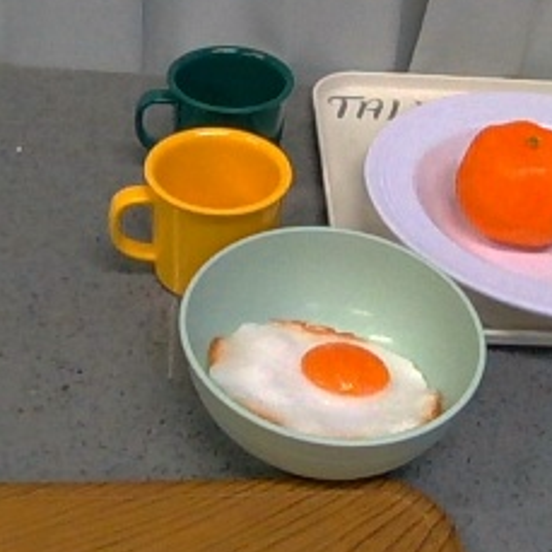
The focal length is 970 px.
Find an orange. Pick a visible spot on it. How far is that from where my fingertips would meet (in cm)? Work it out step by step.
Where the fingertips would meet: at (325, 345), depth ≈ 10.2 cm
Orange: at (526, 179), depth ≈ 52.9 cm
Ahead = object depth - fingertip depth = 52.9 - 10.2 = 42.7 cm
Right of the fingertips ≈ 15.4 cm
Down from the fingertips ≈ -1.4 cm
Distance = sqrt(ahead^2 + right^2 + down^2) = sqrt(42.7^2 + 15.4^2 + (-1.4)^2) = 45.4 cm
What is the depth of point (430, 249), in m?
0.516
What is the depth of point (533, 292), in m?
0.492
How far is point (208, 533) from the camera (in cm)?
37.8
